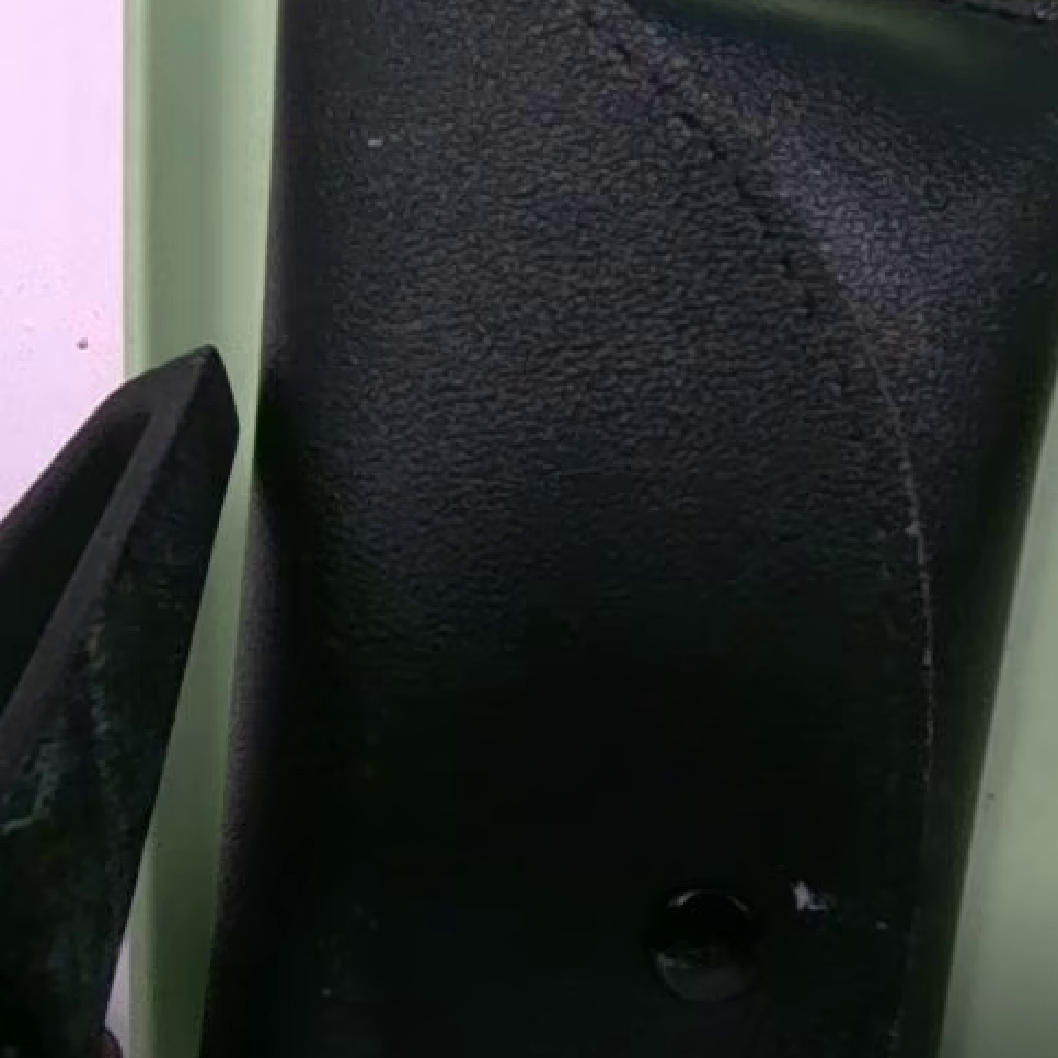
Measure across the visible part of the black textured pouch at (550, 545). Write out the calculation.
True size: about 6.4 cm
Edges: (252, 522), (1008, 581)
Size in the image = sqrt((1008 - 252)^2 + (581 - 522)^2) = 758 px
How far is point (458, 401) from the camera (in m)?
0.112
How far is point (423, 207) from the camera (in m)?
0.111
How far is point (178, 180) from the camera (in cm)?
16.2
